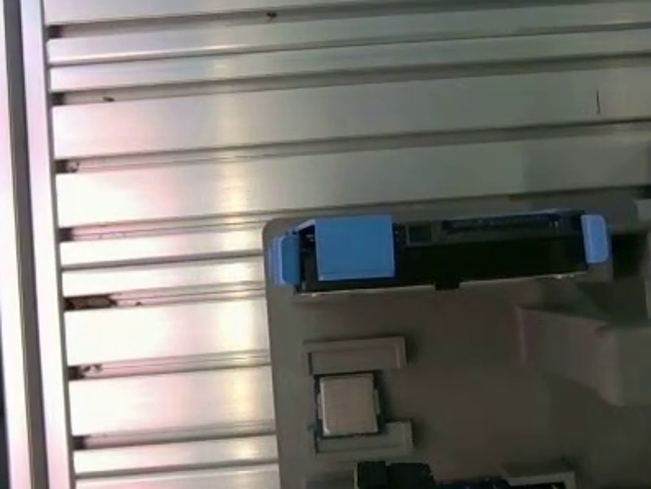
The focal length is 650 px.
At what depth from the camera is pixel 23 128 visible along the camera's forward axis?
0.388m

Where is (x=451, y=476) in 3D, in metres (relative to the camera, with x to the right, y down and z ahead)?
(0.071, 0.131, 0.365)

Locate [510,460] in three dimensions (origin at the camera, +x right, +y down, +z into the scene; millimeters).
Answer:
(105, 123, 366)

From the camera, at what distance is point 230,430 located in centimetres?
37.7

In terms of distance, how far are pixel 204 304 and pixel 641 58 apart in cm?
30.0

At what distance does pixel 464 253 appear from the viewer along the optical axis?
0.223 metres

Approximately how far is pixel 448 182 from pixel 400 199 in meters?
0.030

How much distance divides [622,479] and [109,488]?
0.295 metres

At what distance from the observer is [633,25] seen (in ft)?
1.260

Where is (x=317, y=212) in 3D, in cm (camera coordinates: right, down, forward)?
(-0.5, -1.9, 38.1)

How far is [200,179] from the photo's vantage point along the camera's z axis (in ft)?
1.256

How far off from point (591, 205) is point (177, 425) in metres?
0.272

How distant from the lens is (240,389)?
0.377 m

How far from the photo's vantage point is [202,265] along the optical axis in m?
0.381

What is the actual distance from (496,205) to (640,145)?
95mm

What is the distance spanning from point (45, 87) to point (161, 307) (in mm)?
146

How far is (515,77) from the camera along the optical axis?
0.383 m

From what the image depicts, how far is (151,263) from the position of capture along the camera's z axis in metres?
0.382
